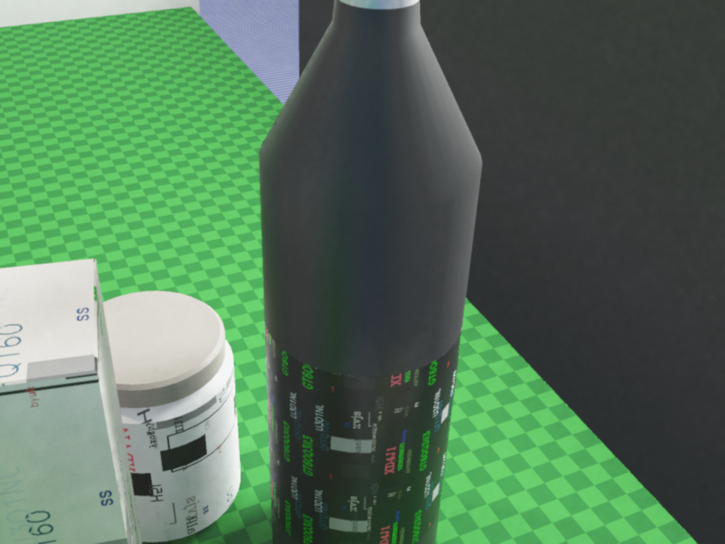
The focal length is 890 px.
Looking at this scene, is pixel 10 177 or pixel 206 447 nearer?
pixel 206 447

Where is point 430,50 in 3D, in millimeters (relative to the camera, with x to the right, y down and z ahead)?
(25, -81, 322)

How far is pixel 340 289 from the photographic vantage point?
0.334 metres

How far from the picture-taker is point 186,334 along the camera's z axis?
445 millimetres

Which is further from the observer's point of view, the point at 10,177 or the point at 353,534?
the point at 10,177

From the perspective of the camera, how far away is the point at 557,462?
1.751 ft

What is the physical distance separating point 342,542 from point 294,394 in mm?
86

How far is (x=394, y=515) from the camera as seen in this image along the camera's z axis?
409mm

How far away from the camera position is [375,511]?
40.4cm

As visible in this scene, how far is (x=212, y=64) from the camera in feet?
3.411

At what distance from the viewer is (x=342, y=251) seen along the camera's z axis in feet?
1.065

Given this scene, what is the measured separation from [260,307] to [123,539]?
0.329 m

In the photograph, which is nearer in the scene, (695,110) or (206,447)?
(206,447)

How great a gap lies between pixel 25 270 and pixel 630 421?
602 mm

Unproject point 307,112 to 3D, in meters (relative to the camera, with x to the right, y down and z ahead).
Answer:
(-0.020, -0.058, 0.319)

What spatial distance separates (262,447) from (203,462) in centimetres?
8.7

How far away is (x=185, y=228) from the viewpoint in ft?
2.422
